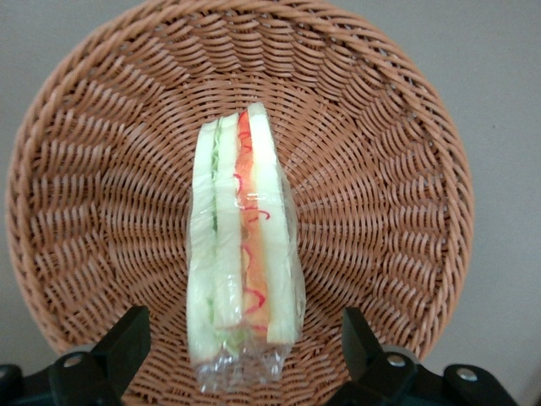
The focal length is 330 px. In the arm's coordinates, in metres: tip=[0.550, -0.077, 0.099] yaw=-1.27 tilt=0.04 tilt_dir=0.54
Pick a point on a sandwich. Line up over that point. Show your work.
Sandwich: pixel (243, 255)
Where the gripper would land: (248, 312)
Error right in the image ≈ -0.001 m
Error up in the image ≈ 0.032 m
Image right, in the arm's axes = (cos(yaw), sin(yaw)) = (cos(-1.27), sin(-1.27)) = (0.296, -0.955)
Image up, in the arm's axes = (-sin(yaw), cos(yaw)) = (0.955, 0.296)
Move = error right × image right + error up × image up = -0.001 × (0.296, -0.955) + 0.032 × (0.955, 0.296) = (0.030, 0.010) m
New position = tip + move = (0.550, -0.077) + (0.030, 0.010) = (0.580, -0.067) m
Length of the move = √(0.030² + 0.010²) = 0.032 m
Lined up before moving (within 0.02 m)? 0.032 ≥ 0.02, so no
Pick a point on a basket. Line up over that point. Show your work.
Basket: pixel (380, 169)
Where the gripper would land: (248, 312)
Error right in the image ≈ 0.091 m
Error up in the image ≈ 0.068 m
Image right, in the arm's axes = (cos(yaw), sin(yaw)) = (cos(-1.27), sin(-1.27)) = (0.296, -0.955)
Image up, in the arm's axes = (-sin(yaw), cos(yaw)) = (0.955, 0.296)
Move = error right × image right + error up × image up = 0.091 × (0.296, -0.955) + 0.068 × (0.955, 0.296) = (0.092, -0.067) m
New position = tip + move = (0.550, -0.077) + (0.092, -0.067) = (0.642, -0.144) m
Length of the move = √(0.092² + (-0.067)²) = 0.114 m
Lined up before moving (within 0.02 m)? 0.114 ≥ 0.02, so no
